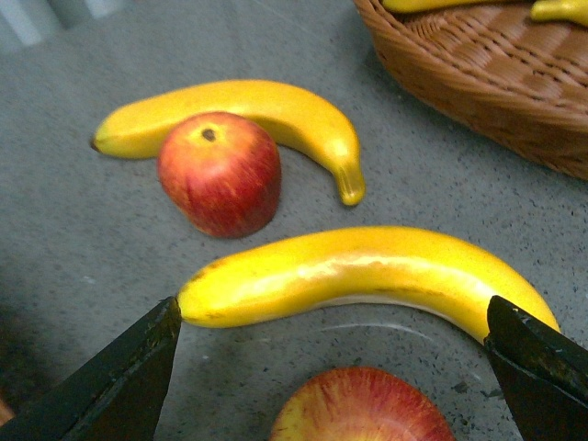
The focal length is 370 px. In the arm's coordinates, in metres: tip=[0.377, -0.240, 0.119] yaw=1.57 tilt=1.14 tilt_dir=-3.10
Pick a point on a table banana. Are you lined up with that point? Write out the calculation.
Table banana: at (432, 271)
Spot straight below the gripper: (321, 384)
Offset right in the image ≈ 0.054 m
Offset up in the image ≈ 0.044 m
Image right, in the arm's axes = (cos(yaw), sin(yaw)) = (cos(1.57), sin(1.57)) = (0.001, 1.000)
Image up, in the arm's axes = (-sin(yaw), cos(yaw)) = (-1.000, 0.001)
Move = offset right · image right + offset up · image up = 0.054 · (0.001, 1.000) + 0.044 · (-1.000, 0.001) = (-0.044, 0.054) m
New position = tip + move = (0.377, -0.240) + (-0.044, 0.054) = (0.333, -0.186) m
Length of the move = √((-0.044)² + 0.054²) = 0.070 m
Lined up (within 0.02 m)? 0.070 ≥ 0.02, so no
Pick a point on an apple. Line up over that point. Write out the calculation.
Apple: at (219, 169)
Spot straight below the gripper: (321, 384)
Offset right in the image ≈ -0.050 m
Offset up in the image ≈ 0.089 m
Image right, in the arm's axes = (cos(yaw), sin(yaw)) = (cos(1.57), sin(1.57)) = (0.001, 1.000)
Image up, in the arm's axes = (-sin(yaw), cos(yaw)) = (-1.000, 0.001)
Move = offset right · image right + offset up · image up = -0.050 · (0.001, 1.000) + 0.089 · (-1.000, 0.001) = (-0.089, -0.050) m
New position = tip + move = (0.377, -0.240) + (-0.089, -0.050) = (0.288, -0.290) m
Length of the move = √((-0.089)² + (-0.050)²) = 0.102 m
Lined up to begin with (within 0.02 m)? 0.102 ≥ 0.02, so no
